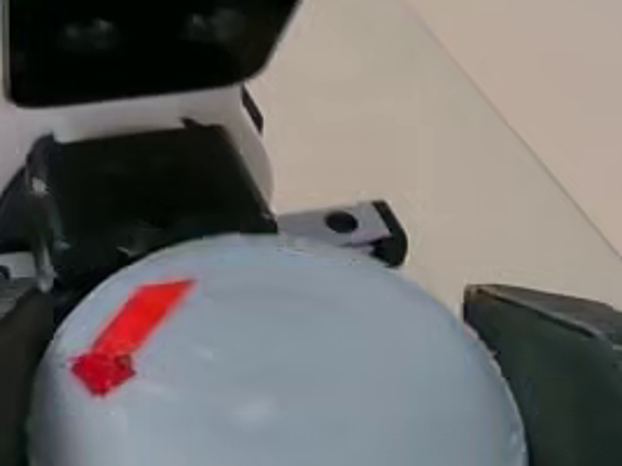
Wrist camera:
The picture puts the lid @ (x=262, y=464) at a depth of 8.1 cm.
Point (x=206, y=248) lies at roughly 10.3 cm from the camera.
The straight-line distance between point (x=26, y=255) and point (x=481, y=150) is 36.1 cm.
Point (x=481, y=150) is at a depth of 48.3 cm.
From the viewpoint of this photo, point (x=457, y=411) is 8.7 cm away.
